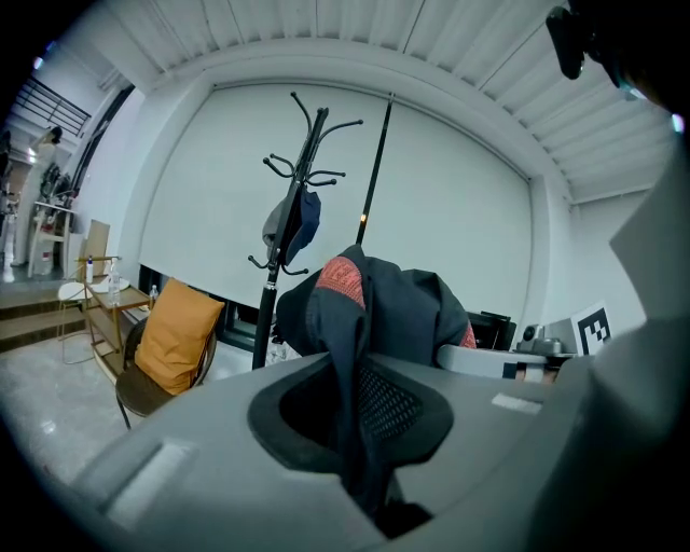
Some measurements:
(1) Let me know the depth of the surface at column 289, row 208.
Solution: Roughly 50.7 cm.
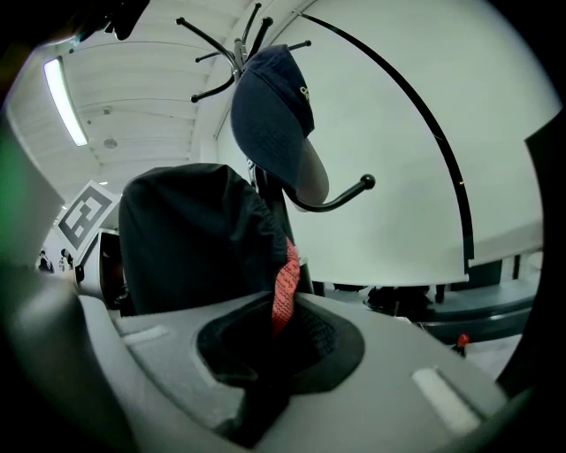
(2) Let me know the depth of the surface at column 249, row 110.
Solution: Roughly 9.6 cm.
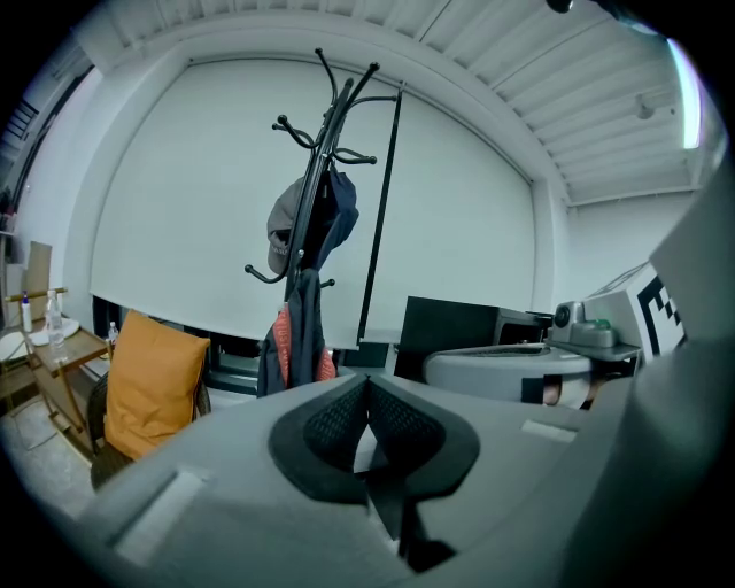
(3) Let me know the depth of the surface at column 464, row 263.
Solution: Roughly 100.8 cm.
